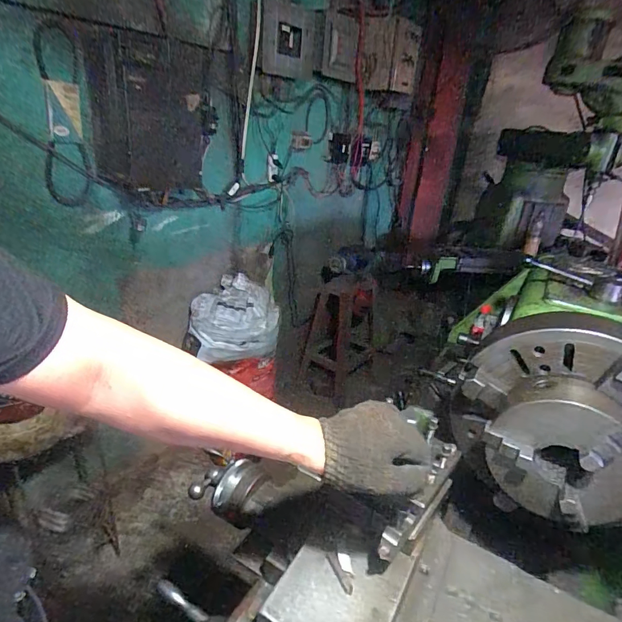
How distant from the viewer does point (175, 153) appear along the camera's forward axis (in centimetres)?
145.6

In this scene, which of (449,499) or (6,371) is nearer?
(6,371)

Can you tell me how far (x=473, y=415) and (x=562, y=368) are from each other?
198mm

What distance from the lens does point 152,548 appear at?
62.76 inches

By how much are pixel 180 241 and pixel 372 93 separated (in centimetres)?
157.2

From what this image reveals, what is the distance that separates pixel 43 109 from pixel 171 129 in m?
0.359

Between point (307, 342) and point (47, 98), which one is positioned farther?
point (307, 342)

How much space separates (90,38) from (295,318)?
1720 millimetres

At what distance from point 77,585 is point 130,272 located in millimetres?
1107

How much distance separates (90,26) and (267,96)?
78.9cm

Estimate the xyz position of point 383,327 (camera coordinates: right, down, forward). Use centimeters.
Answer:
(47.8, 11.1, 275.5)

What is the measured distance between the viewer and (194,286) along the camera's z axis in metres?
1.886

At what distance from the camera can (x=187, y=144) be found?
1.476 m

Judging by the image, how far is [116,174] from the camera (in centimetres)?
133.2

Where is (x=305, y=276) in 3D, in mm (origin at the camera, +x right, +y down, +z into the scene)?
(-32, -205, 2488)

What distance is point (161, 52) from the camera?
1.218 m

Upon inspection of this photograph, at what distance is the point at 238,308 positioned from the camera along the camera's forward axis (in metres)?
1.757

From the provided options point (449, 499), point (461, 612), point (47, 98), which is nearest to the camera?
point (461, 612)

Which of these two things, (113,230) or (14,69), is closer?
(14,69)

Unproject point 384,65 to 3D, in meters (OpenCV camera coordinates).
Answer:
(0.394, -1.314, 2.240)

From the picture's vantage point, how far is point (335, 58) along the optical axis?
6.608 ft

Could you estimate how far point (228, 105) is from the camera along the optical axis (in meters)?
1.608

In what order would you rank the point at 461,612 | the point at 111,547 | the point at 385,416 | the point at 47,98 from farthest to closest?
the point at 111,547 → the point at 47,98 → the point at 461,612 → the point at 385,416
